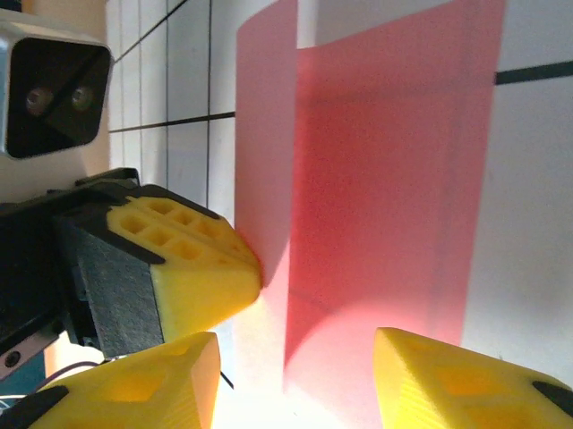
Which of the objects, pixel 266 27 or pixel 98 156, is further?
pixel 98 156

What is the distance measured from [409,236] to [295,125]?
0.288ft

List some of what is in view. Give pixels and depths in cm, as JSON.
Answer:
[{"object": "paper", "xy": [394, 162], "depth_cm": 13.8}]

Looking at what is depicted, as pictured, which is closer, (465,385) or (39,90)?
(465,385)

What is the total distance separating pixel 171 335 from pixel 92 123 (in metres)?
0.096

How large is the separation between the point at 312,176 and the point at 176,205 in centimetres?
6.7

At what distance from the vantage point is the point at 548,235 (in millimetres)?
98

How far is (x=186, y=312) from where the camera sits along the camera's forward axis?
0.125 m

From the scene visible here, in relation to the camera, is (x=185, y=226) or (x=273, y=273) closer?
(x=185, y=226)

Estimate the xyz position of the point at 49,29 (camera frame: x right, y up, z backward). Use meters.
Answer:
(-0.081, 0.065, -0.120)

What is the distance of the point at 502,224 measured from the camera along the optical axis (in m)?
0.107

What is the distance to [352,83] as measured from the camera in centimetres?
15.3

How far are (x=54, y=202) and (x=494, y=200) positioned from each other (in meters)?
0.157

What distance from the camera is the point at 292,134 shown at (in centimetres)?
19.0

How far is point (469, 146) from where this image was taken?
0.114 metres

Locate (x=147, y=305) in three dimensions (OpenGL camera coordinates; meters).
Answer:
(-0.049, -0.030, -0.123)

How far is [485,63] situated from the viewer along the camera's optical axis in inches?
4.28

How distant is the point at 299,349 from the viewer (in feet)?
0.644
